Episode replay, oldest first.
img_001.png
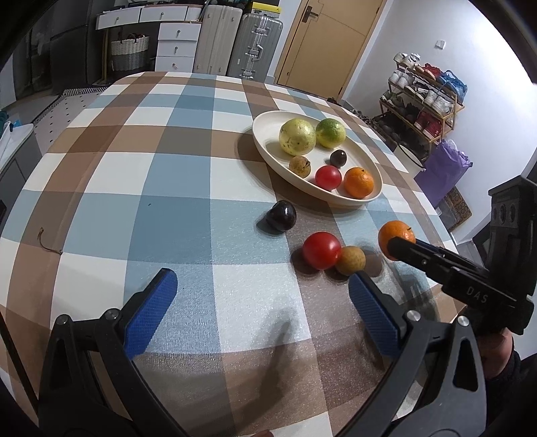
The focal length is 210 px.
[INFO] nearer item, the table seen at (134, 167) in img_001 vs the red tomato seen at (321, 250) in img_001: the red tomato
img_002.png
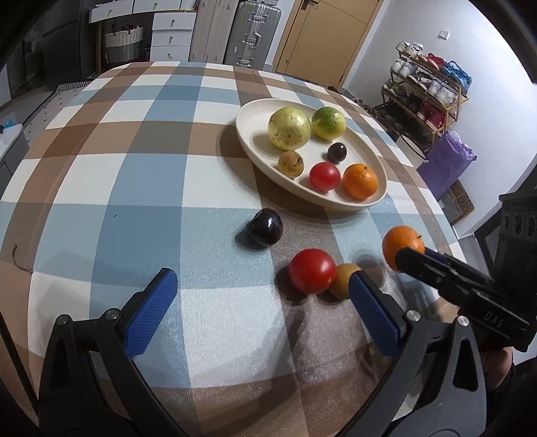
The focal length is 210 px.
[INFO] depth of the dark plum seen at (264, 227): 14 centimeters
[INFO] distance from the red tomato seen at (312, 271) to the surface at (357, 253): 8 centimeters
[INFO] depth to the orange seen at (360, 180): 19 centimeters
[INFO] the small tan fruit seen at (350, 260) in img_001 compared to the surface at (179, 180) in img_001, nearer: the small tan fruit seen at (350, 260) in img_001
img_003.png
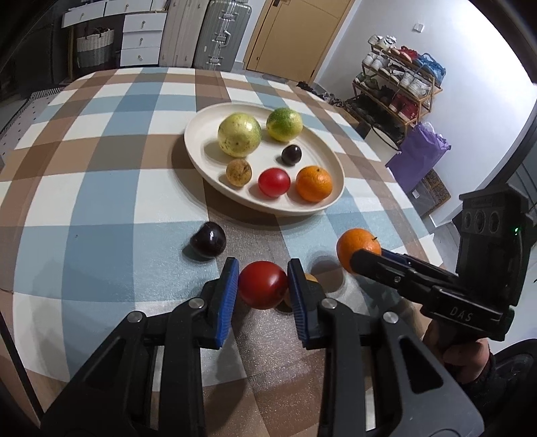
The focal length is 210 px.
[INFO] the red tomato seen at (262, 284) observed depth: 11 centimeters
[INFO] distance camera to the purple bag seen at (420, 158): 104 centimeters
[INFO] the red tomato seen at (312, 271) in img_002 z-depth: 12 centimeters
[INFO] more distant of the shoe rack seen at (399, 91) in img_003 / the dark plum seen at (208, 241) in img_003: the shoe rack
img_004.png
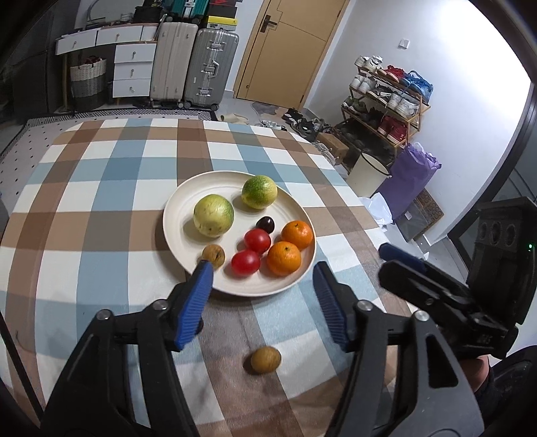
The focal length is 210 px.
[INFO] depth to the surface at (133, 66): 111 centimeters
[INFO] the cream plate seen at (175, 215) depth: 24 centimeters
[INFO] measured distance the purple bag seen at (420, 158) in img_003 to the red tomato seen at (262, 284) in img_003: 144 centimeters
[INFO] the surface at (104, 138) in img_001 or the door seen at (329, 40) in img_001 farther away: the door seen at (329, 40) in img_001
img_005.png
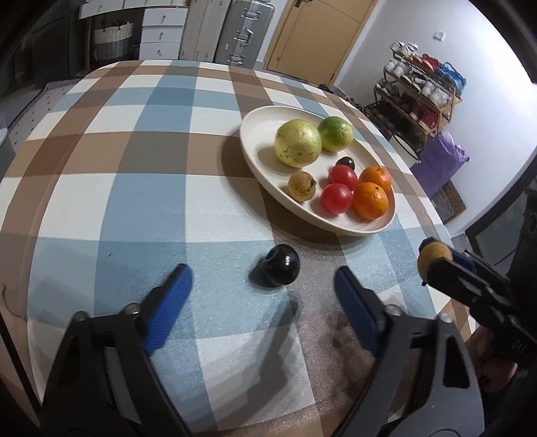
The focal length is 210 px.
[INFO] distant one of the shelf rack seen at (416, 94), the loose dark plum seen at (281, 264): the shelf rack
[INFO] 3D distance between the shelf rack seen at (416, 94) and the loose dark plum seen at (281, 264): 177 centimeters
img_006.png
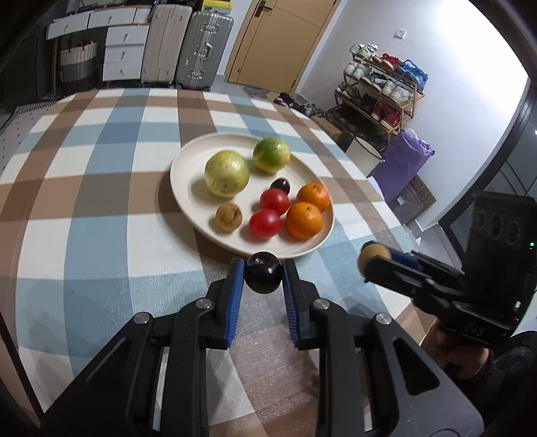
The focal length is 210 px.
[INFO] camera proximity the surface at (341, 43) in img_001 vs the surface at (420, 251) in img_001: the surface at (420, 251) in img_001
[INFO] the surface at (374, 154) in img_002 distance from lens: 26 centimeters
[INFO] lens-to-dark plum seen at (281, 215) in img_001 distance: 17 centimeters
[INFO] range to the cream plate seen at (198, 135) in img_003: 22 centimeters
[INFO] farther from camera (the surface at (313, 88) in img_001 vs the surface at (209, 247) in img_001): the surface at (313, 88) in img_001
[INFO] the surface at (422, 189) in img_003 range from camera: 116 centimeters
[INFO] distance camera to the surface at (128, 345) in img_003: 5 centimeters
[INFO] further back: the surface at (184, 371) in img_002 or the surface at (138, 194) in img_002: the surface at (138, 194) in img_002
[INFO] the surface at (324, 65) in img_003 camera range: 211 centimeters
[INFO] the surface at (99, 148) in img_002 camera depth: 16 centimeters
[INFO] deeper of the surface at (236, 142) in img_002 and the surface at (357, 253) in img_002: the surface at (236, 142) in img_002
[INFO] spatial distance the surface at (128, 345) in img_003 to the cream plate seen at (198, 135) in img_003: 22 centimeters
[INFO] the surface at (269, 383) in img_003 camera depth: 11 centimeters
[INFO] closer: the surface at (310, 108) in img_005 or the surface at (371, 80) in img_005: the surface at (310, 108) in img_005
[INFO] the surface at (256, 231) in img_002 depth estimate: 14 centimeters
